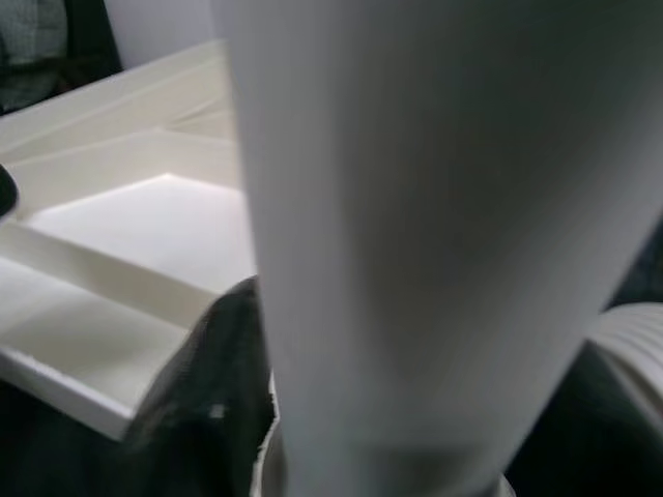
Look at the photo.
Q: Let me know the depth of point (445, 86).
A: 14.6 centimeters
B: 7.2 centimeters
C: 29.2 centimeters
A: B: 7.2 centimeters
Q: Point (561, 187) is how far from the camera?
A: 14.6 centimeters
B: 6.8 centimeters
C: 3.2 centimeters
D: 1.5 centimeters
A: B: 6.8 centimeters
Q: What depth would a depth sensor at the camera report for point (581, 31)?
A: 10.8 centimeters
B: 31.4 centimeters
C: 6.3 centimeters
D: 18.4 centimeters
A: C: 6.3 centimeters
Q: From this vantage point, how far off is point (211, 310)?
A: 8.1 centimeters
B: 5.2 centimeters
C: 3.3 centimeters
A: A: 8.1 centimeters
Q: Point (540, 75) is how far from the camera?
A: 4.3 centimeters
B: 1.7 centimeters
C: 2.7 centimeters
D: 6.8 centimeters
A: D: 6.8 centimeters
